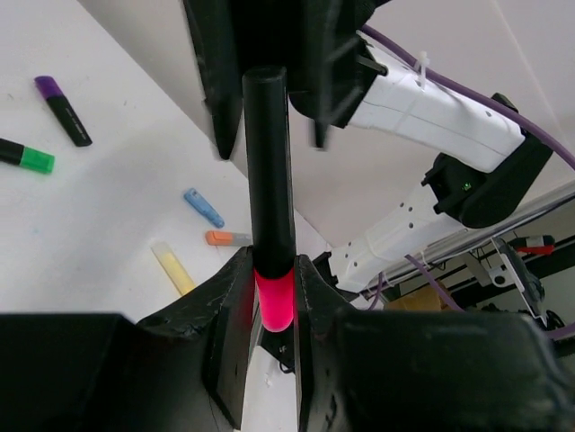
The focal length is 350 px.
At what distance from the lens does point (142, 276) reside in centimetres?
45.2

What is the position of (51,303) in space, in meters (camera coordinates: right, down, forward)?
(-0.239, 0.086, 0.354)

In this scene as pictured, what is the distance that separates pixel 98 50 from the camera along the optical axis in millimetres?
610

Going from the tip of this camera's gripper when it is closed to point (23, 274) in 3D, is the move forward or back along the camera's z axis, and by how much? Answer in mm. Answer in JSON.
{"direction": "forward", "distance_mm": 198}

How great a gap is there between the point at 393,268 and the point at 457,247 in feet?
0.51

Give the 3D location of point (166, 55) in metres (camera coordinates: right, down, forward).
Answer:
(-0.248, -0.336, 0.718)

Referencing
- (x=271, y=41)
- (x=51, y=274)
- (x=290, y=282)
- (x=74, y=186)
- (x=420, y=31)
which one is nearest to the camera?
(x=290, y=282)

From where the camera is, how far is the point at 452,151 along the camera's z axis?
1.152ft

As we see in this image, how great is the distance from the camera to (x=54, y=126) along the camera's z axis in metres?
0.46

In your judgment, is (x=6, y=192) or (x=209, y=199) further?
(x=209, y=199)

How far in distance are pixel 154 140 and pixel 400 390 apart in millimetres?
639

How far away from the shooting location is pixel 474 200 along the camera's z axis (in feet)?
1.26

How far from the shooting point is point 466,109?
1.052 ft

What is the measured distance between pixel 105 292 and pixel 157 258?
91 mm

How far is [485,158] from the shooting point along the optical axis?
1.175 feet

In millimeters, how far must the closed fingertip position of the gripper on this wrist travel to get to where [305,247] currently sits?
661

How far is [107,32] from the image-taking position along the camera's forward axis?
660 millimetres

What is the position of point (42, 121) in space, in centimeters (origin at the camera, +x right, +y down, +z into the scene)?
(-31.8, -12.6, 45.3)

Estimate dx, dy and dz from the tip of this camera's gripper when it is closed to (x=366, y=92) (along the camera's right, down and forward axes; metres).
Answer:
(0.069, -0.118, 0.133)

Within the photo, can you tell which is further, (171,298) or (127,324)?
(171,298)

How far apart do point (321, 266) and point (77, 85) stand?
46.8 cm

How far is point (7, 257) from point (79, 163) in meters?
0.16

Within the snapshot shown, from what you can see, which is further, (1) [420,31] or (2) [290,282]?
(1) [420,31]

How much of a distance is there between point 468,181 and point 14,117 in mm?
543

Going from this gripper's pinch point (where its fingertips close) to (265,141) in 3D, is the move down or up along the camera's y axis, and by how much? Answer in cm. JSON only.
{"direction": "up", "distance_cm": 4.2}

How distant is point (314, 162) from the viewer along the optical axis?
2.585ft

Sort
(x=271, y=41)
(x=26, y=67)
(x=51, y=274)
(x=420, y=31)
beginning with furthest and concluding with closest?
1. (x=420, y=31)
2. (x=26, y=67)
3. (x=51, y=274)
4. (x=271, y=41)
